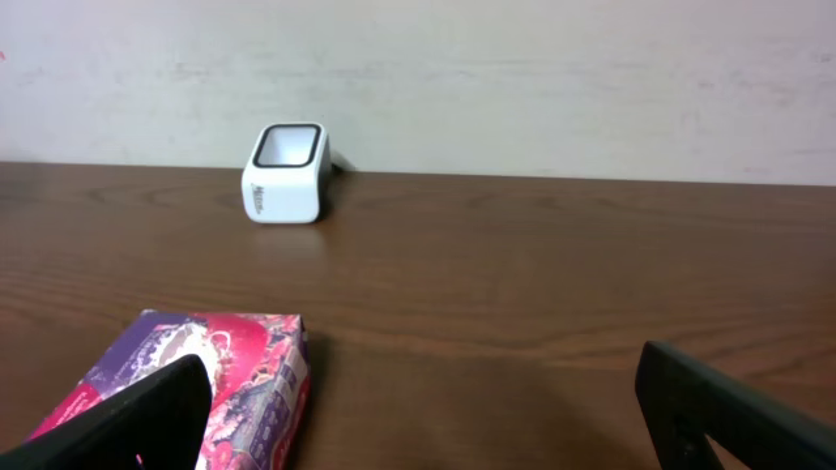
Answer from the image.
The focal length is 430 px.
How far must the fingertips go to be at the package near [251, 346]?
Roughly 18.6 cm

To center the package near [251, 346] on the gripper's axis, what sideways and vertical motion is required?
9.7 cm to the left, then 9.4 cm down

